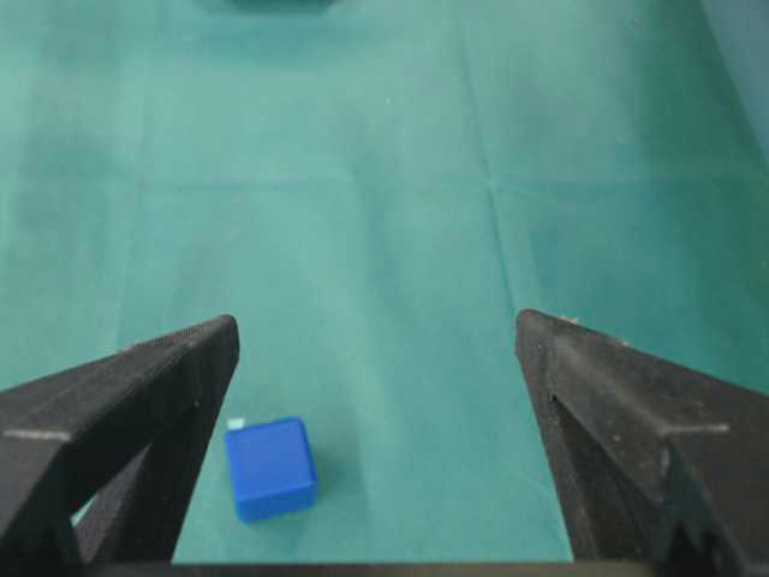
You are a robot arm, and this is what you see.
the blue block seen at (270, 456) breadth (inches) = 1.5
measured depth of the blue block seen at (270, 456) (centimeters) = 37.4
